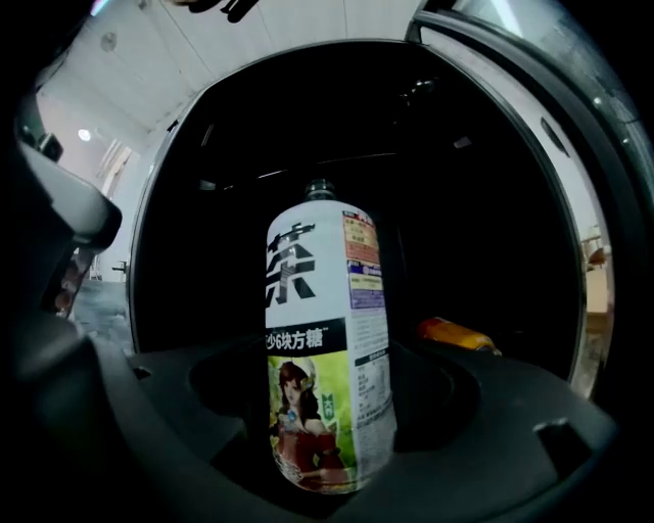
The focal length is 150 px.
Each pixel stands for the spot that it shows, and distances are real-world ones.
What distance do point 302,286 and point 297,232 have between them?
0.094 ft

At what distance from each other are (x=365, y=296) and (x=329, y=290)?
19 millimetres

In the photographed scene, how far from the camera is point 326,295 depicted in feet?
0.220

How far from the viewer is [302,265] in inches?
2.89

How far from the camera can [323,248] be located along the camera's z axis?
0.244ft

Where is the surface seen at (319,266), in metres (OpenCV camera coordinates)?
(-0.004, 0.003, 0.072)

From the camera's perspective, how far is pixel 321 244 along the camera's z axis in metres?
0.075

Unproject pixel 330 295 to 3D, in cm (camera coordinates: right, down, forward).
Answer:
(0.1, 1.6, 6.7)

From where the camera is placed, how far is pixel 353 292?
2.75 inches

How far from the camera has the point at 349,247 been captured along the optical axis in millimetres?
77

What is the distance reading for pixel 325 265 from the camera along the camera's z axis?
2.83 inches

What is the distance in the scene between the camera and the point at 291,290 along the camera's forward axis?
2.81 inches

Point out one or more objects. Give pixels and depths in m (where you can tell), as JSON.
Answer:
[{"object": "orange can", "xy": [456, 334]}, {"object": "bottle", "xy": [321, 336], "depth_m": 0.061}]
